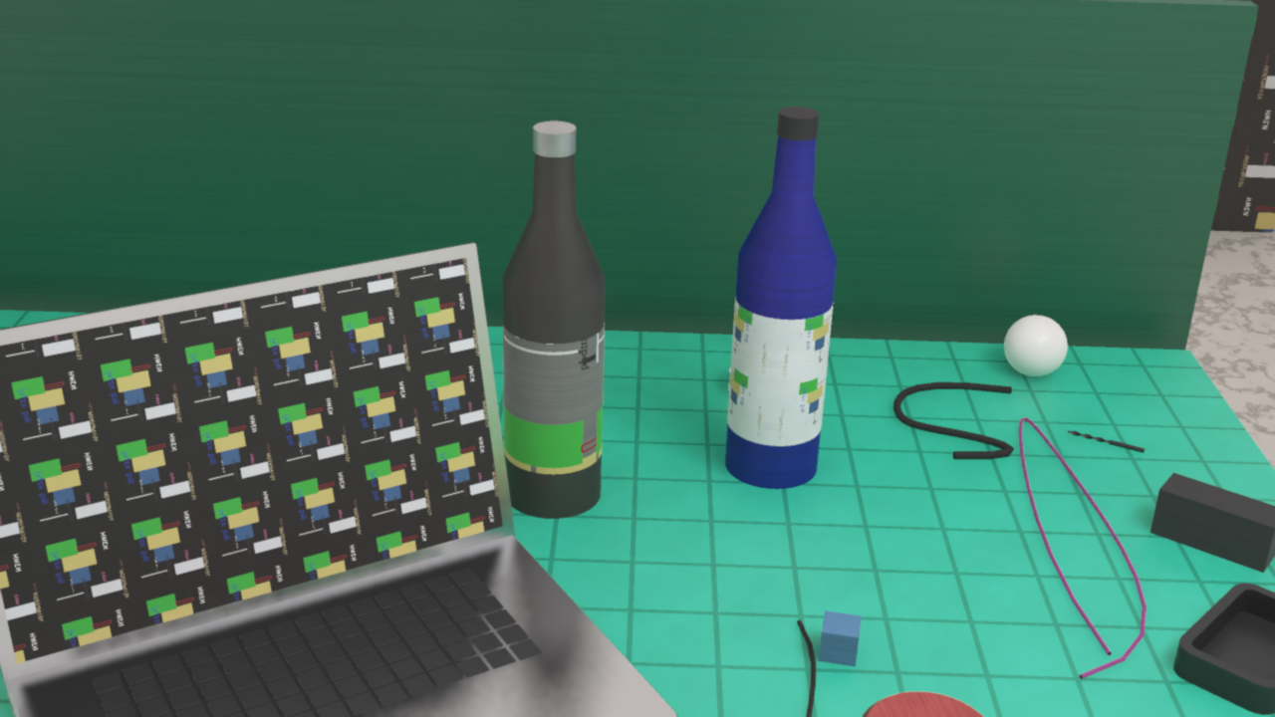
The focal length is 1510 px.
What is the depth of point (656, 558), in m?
1.118
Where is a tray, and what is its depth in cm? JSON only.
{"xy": [1233, 649], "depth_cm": 103.3}
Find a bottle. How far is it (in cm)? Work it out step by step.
Location: (782, 322)
Edges: (766, 488), (801, 106)
Apparent size = √((801 − 766)² + (488 − 106)²) = 384 px
Actual size ≈ 30.7 cm
Distance = focal length × actual size ÷ apparent size = 1510 × 30.7 ÷ 384 = 120.7 cm
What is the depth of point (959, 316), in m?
1.500
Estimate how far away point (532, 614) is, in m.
1.031
